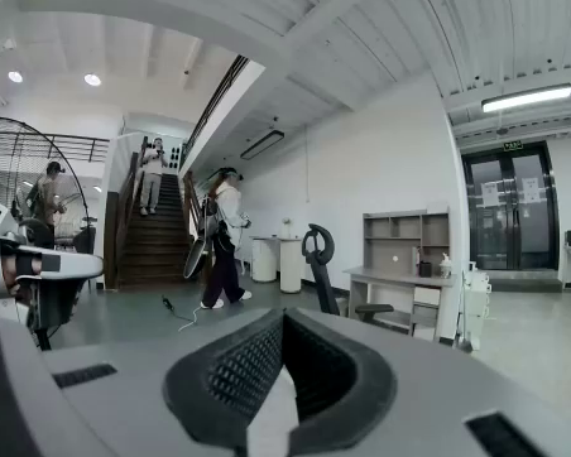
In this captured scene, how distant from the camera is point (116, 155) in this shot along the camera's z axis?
84.51 inches

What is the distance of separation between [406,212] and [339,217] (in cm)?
87.9

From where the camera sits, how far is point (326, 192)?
2613mm

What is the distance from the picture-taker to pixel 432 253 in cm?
152.2

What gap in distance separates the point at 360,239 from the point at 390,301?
2.578 ft

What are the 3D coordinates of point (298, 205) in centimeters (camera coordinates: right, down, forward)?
(21.6, -37.7, 306.0)

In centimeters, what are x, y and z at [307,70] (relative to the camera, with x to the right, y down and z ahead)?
(22.2, -155.8, 152.4)

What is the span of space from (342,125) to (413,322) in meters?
2.455

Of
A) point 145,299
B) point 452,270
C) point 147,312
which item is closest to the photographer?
point 452,270

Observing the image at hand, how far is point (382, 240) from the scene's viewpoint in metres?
1.982

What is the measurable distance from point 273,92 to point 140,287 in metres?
3.252

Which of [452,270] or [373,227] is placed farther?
[373,227]

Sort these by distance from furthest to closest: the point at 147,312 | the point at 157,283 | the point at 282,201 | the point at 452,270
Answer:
the point at 282,201
the point at 157,283
the point at 147,312
the point at 452,270

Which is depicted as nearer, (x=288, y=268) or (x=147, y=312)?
(x=147, y=312)

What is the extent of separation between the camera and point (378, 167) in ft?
6.570

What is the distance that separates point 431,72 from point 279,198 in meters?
2.923

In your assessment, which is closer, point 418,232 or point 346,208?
point 418,232

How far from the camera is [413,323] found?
1386 mm

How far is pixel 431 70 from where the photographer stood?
1382mm

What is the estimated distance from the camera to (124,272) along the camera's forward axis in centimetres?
235.4

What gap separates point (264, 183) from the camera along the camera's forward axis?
3910mm

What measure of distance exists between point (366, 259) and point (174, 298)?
2.363 metres

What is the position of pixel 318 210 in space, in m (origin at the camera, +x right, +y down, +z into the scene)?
(0.486, -0.263, 2.724)
